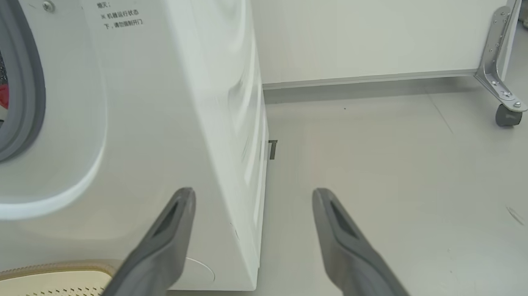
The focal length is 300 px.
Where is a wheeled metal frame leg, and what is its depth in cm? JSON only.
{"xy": [514, 108], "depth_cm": 65.6}
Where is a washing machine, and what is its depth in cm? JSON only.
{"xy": [58, 97], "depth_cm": 27.7}
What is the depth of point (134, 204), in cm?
34.7
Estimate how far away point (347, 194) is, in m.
0.626
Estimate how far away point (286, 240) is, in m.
0.568
